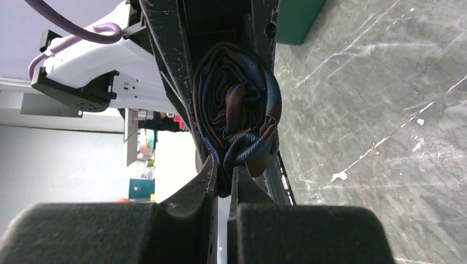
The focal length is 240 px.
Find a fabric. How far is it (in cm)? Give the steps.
Location: (237, 100)
Edges: (217, 45), (261, 174)
Size in the image = sqrt((261 - 217)^2 + (174 - 45)^2) = 136 px
Actual size: about 8.2 cm
Depth = focal length * actual size / size in the image = 240 * 8.2 / 136 = 14.5 cm
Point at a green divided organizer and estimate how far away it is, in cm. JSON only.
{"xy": [299, 11], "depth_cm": 40.8}
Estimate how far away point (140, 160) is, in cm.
303.0
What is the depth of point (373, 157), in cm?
30.1
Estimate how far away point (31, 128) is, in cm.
292.4
